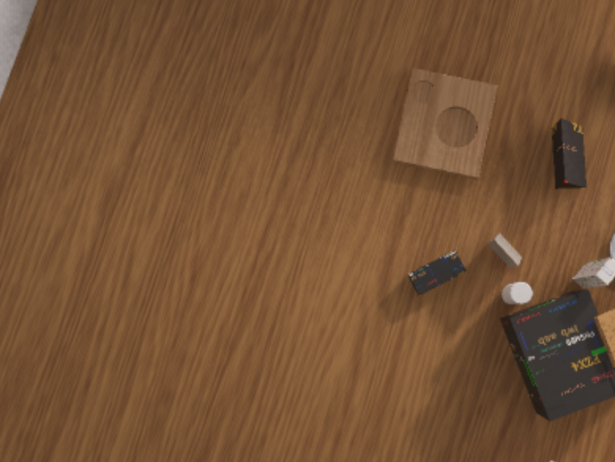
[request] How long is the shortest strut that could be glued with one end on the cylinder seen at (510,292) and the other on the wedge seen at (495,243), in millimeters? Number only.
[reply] 21
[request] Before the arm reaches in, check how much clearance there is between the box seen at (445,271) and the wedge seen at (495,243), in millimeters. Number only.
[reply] 44
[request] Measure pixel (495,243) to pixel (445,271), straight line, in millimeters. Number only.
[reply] 73
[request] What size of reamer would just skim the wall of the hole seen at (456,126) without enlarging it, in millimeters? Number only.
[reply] 55
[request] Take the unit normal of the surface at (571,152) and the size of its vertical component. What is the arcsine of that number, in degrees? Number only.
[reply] 43
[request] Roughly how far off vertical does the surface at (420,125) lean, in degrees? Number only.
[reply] 90
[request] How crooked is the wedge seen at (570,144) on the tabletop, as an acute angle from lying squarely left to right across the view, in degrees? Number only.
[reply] 88
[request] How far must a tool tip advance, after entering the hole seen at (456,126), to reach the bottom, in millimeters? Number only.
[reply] 9
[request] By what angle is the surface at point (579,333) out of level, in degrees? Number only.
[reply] 0
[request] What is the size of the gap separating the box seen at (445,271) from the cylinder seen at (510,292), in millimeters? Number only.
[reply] 54
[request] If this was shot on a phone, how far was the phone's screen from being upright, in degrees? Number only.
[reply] 81
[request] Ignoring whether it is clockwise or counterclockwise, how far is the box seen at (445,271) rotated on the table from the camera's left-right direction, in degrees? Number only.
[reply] 27
